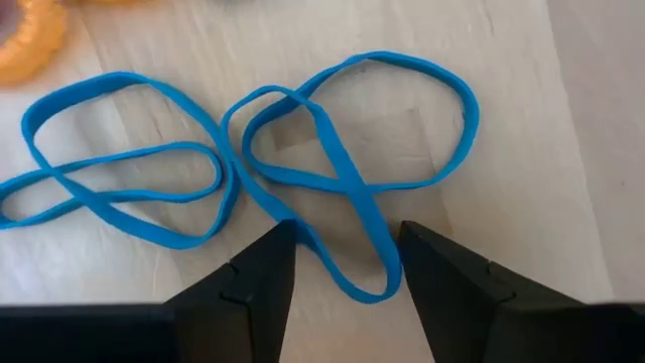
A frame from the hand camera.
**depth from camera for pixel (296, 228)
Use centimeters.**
About 10.3cm.

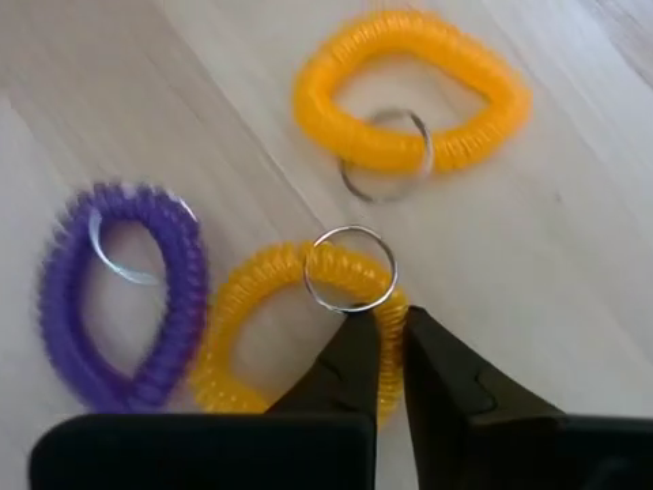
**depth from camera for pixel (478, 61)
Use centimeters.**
About 10.2cm.

